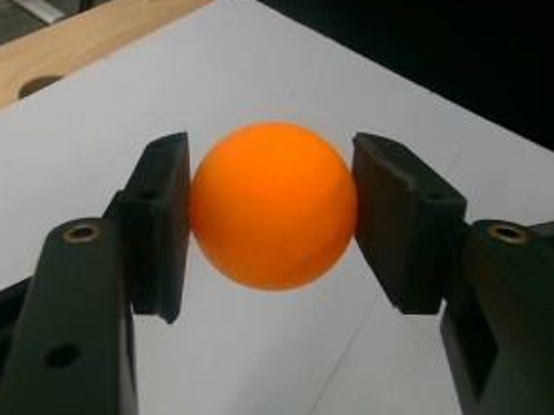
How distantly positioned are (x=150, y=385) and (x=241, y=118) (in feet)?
0.723

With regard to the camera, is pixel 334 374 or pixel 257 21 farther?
pixel 257 21

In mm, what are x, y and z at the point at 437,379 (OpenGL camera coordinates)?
(92, -99, -244)

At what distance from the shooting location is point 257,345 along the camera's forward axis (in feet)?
0.760

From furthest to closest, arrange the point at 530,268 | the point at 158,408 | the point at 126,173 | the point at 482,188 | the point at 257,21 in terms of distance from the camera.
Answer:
the point at 257,21
the point at 482,188
the point at 126,173
the point at 158,408
the point at 530,268

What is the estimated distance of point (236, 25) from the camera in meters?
0.434

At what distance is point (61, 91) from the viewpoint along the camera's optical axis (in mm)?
321

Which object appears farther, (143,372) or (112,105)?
(112,105)

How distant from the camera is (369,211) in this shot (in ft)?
0.346

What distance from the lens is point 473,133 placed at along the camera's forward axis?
1.307ft

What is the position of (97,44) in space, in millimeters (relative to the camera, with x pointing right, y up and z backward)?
(-184, 167, -404)

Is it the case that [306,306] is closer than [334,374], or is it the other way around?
[334,374]

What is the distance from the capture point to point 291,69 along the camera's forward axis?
0.406 m

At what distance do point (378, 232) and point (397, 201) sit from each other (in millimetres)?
12

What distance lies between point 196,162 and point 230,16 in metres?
0.224

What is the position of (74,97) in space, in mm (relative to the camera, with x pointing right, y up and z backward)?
(-164, 90, -321)

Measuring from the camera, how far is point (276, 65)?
40.3 centimetres

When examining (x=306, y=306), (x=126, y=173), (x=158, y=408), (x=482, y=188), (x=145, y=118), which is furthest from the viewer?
(x=482, y=188)

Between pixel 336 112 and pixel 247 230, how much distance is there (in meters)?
0.300

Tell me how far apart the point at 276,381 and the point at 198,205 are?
0.153 m

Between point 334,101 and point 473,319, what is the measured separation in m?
0.330

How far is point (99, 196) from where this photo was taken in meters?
0.268

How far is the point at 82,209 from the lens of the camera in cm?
25.9
